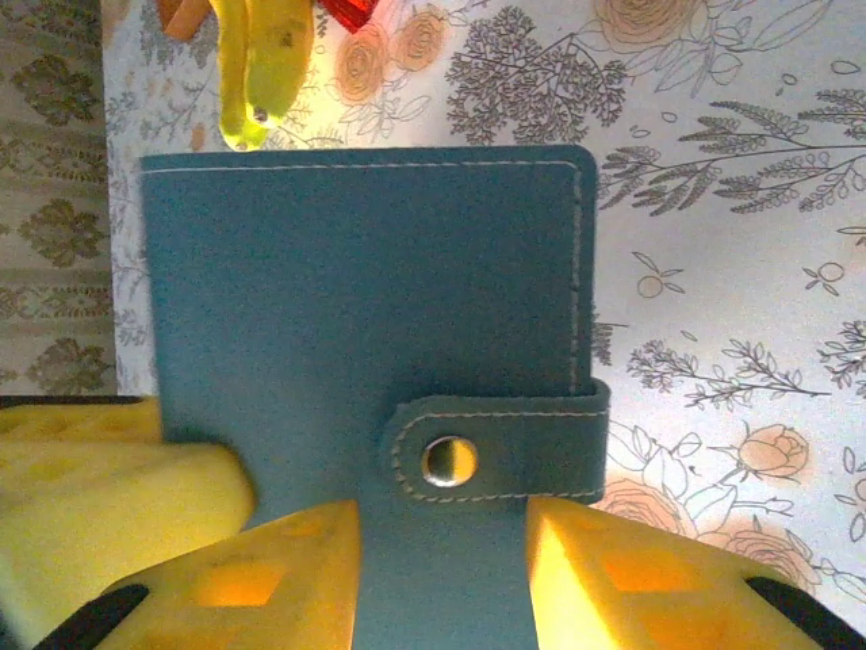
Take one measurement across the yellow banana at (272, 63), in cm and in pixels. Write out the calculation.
Real span ≈ 3.1 cm
Endpoints: (246, 63), (307, 63)
Span in pixels = 307 - 246 = 61 px
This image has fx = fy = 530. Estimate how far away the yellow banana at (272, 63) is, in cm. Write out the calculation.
Depth = focal length * real span / span in pixels = 530 * 3.1 / 61 = 26.9 cm
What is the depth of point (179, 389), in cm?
9.3
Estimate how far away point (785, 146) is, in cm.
15.9
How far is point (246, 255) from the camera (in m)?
0.087
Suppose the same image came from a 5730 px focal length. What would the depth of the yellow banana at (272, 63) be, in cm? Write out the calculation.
Depth = focal length * real span / span in pixels = 5730 * 3.1 / 61 = 291.2 cm
